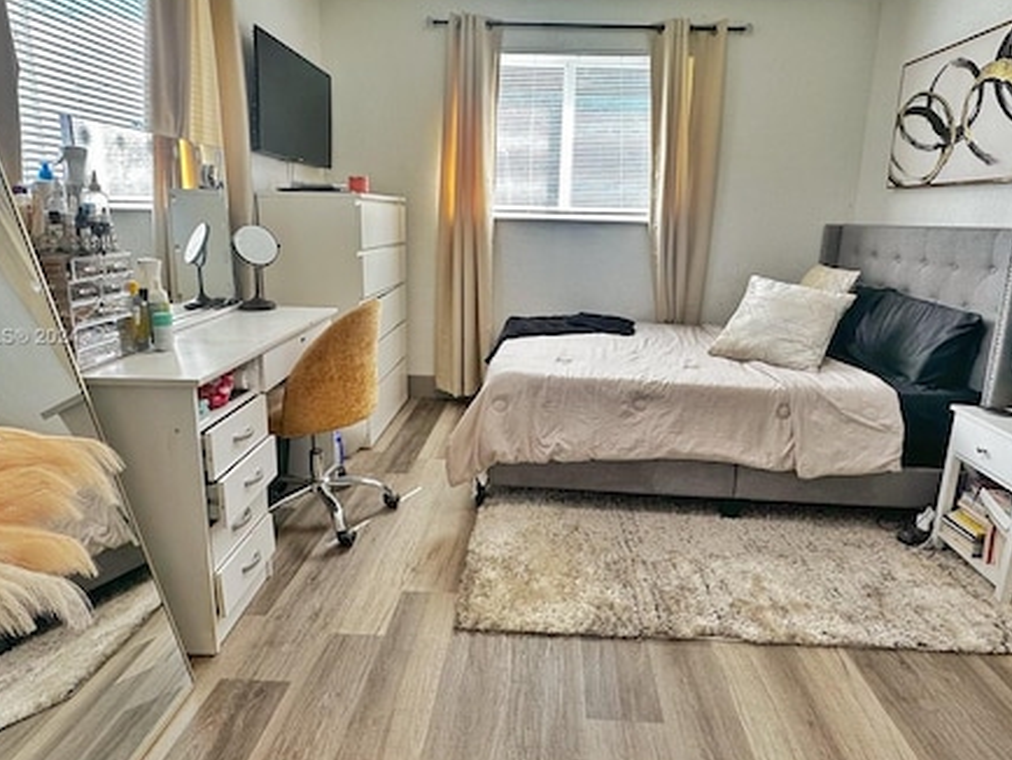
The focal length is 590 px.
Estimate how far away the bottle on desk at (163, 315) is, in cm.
167.4
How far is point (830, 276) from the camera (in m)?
3.18
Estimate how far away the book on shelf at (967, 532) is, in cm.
208.4
